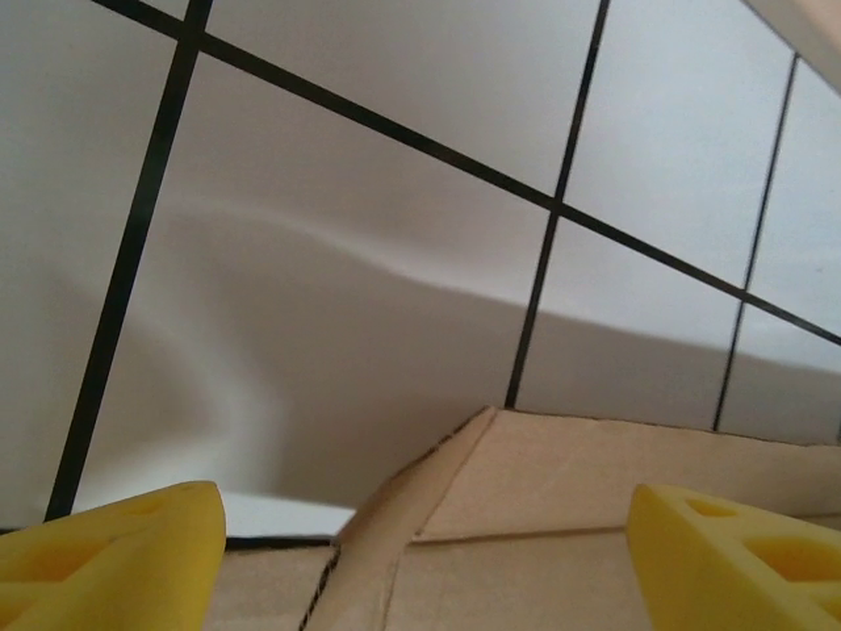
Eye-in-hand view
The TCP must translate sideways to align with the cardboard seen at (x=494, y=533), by 2.0 cm right.
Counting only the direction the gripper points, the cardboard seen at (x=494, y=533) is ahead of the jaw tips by 3.7 cm.
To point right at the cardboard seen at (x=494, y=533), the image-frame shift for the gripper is down.
